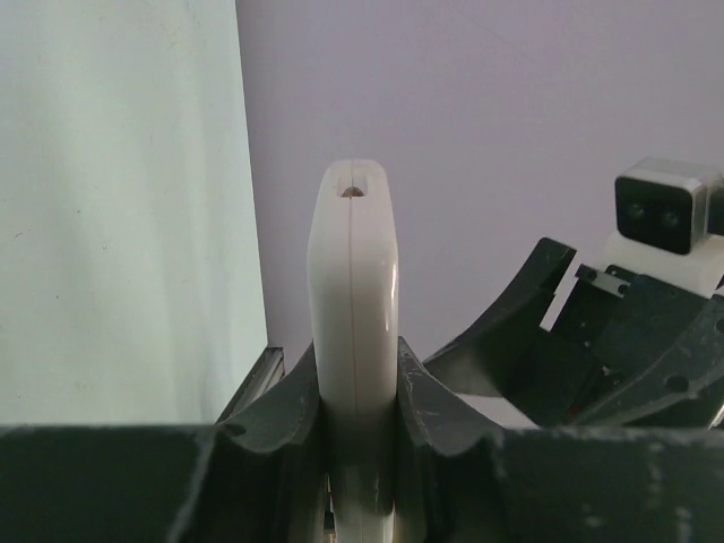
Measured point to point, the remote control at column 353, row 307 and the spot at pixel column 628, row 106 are 757 mm apart.
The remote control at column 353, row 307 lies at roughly 82 mm from the camera.
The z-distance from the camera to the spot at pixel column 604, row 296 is 250 mm.
